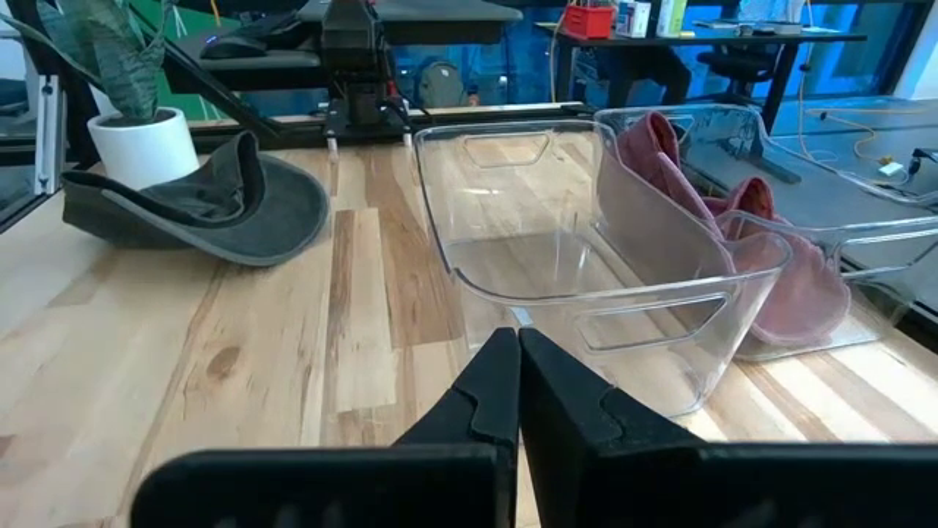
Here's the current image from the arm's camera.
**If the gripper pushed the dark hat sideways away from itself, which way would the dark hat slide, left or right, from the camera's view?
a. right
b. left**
b

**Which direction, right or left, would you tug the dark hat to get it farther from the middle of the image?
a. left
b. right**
a

